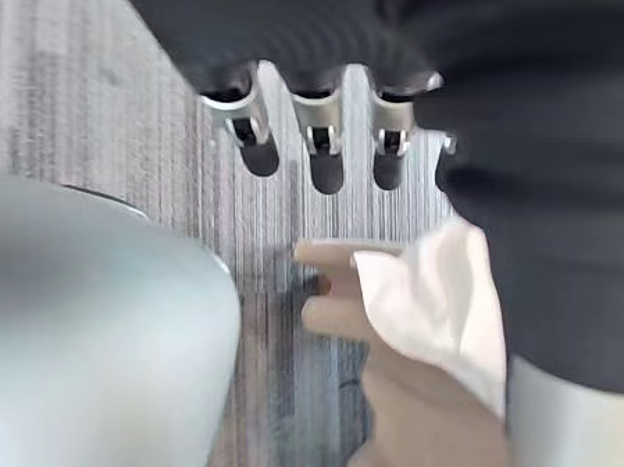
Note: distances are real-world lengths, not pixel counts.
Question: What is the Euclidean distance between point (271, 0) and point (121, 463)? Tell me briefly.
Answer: 12.6 cm or so.

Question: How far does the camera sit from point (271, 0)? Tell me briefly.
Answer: The camera is 7.4 cm from point (271, 0).

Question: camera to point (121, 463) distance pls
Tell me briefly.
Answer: 12.6 cm from the camera.

